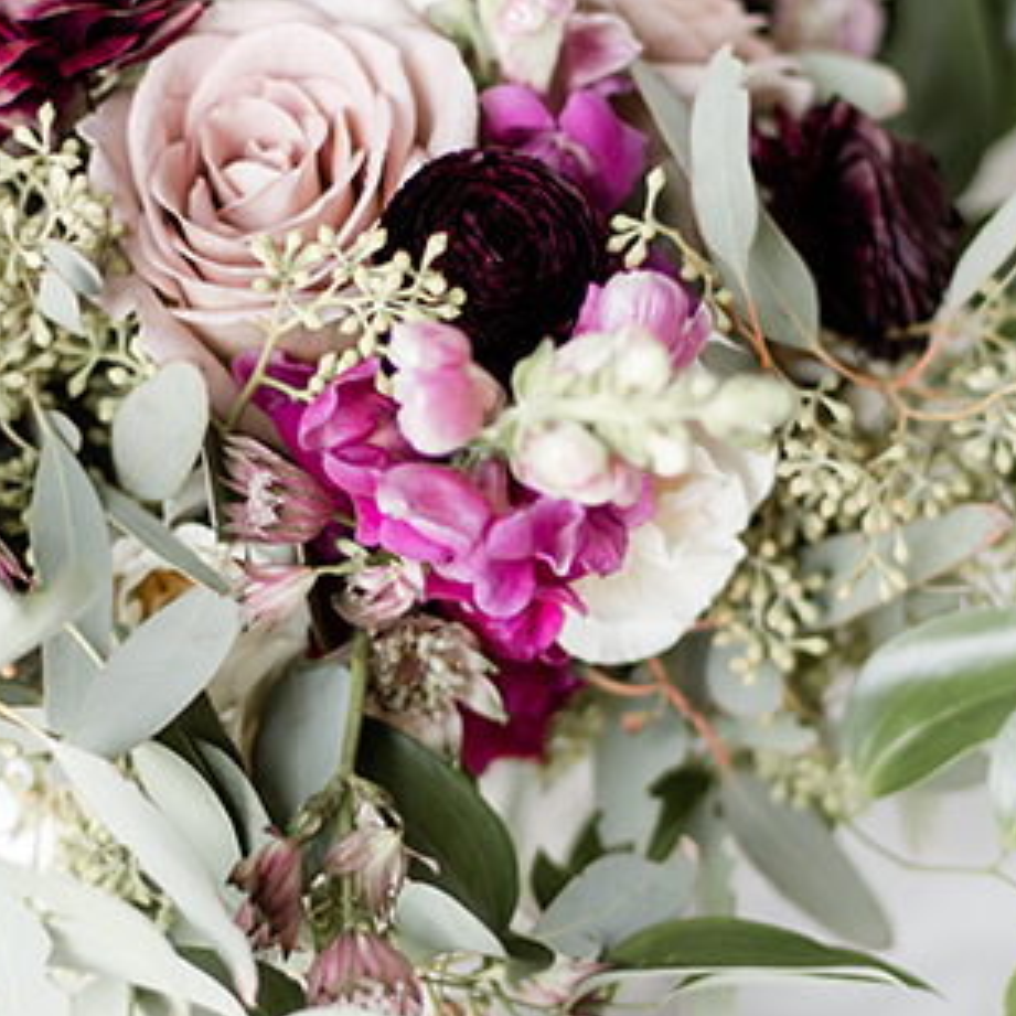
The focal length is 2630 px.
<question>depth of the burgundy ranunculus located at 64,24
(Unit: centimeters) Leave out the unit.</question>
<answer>41.2</answer>
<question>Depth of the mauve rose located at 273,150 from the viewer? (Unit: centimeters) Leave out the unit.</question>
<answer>40.8</answer>
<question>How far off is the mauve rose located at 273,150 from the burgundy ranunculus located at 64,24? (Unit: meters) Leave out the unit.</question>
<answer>0.039</answer>
